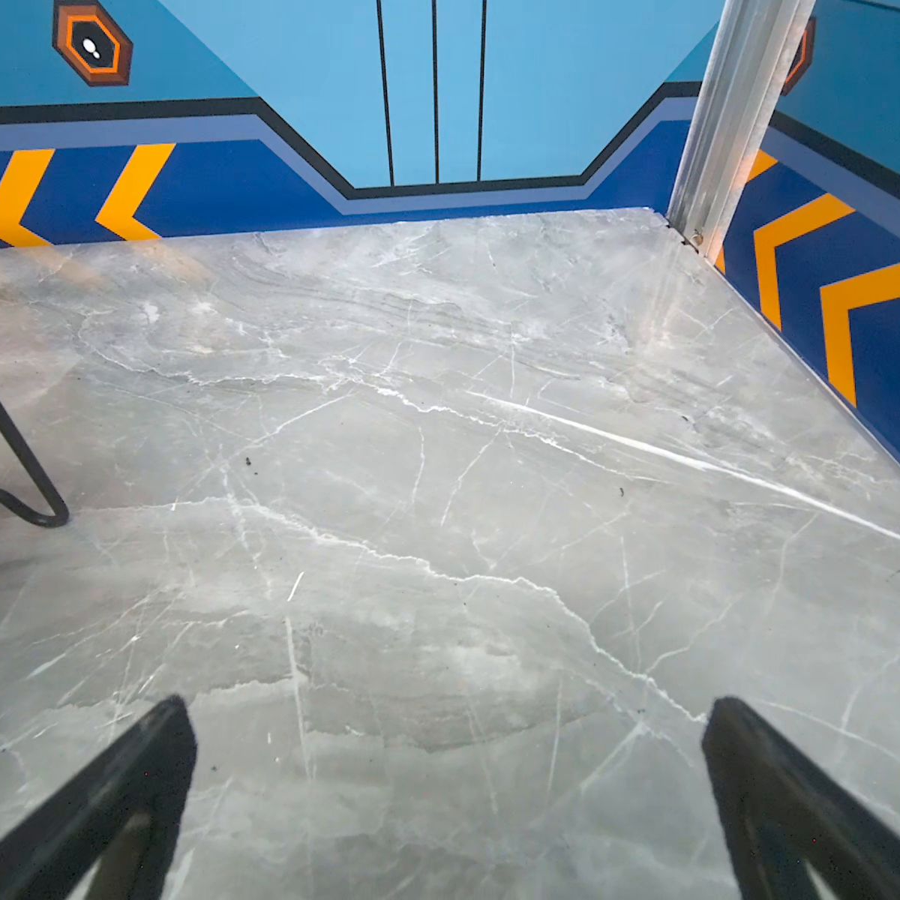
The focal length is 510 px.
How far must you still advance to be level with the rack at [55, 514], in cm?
11.9 cm
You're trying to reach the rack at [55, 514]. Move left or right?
Left
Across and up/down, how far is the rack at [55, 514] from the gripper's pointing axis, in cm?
Left by 17.0 cm; down by 3.8 cm
